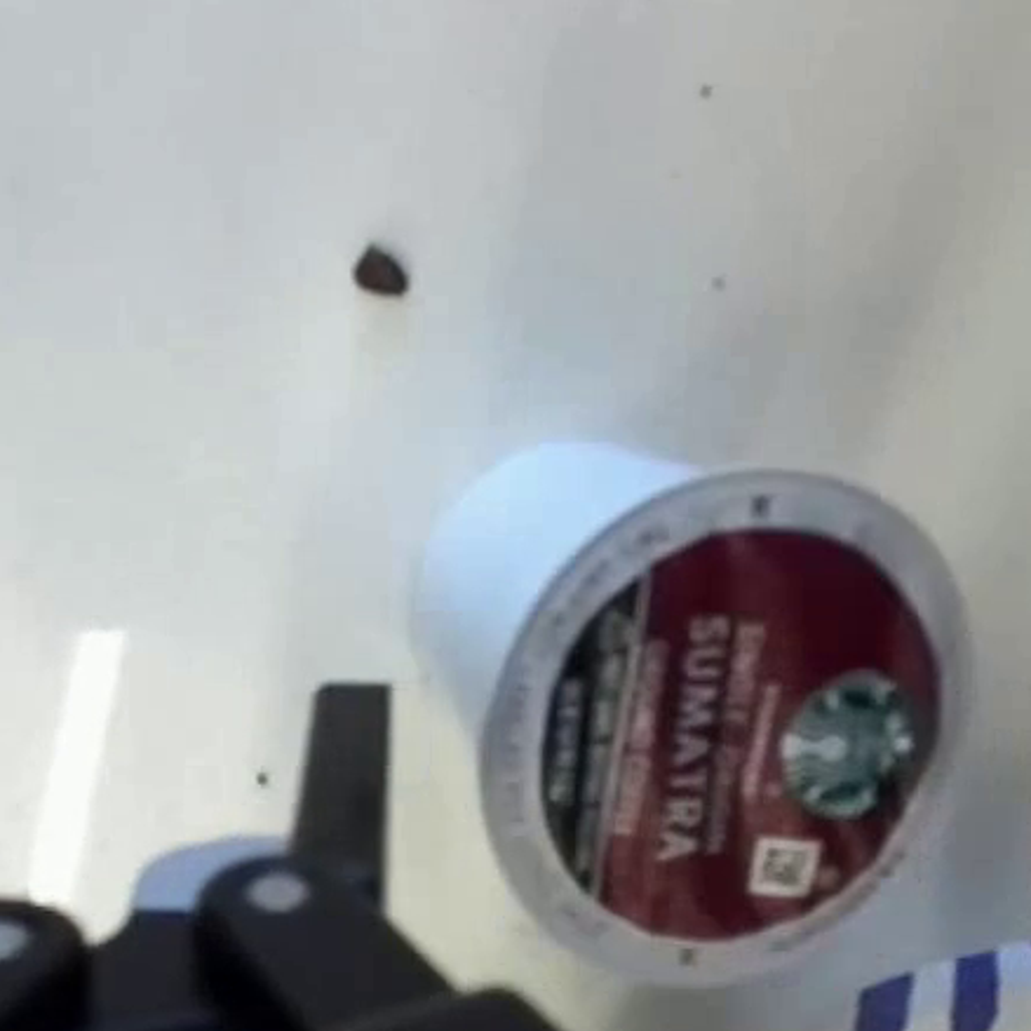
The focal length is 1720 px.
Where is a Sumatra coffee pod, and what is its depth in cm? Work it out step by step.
Position in the image: (689, 628)
Endpoints: (646, 981), (718, 474)
Apparent size = sqrt((718 - 646)**2 + (981 - 474)**2) = 512 px
Physical size ~ 4.9 cm
Distance from the camera = focal length * physical size / apparent size = 1720 * 4.9 / 512 = 16.5 cm
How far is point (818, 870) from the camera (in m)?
0.165
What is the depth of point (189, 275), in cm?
17.8
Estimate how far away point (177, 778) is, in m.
0.194
